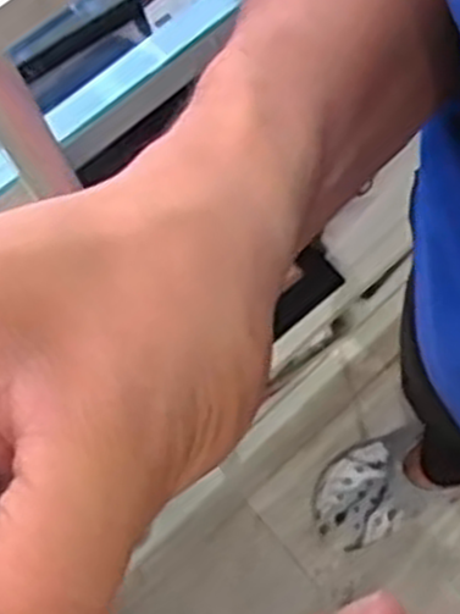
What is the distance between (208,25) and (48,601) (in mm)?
476

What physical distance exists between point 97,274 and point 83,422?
0.029 m

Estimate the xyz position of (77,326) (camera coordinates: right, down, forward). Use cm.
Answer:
(-2.6, 0.3, 17.3)

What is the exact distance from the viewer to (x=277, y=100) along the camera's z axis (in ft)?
0.772

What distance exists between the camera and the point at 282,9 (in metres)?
0.275

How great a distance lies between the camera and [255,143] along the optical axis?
8.68 inches

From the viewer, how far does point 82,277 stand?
6.96 inches

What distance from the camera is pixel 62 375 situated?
6.61 inches

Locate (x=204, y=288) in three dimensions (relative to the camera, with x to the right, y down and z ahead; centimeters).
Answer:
(-0.5, -0.4, 18.6)

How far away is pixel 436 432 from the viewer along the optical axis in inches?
47.40

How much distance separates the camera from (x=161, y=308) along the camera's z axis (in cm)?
17.9

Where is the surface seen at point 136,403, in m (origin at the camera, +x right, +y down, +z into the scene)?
(-0.015, 0.016, 0.166)

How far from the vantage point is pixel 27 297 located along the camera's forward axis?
17.3 centimetres

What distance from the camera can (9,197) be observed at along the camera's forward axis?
0.552 m

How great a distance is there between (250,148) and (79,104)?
0.370 meters
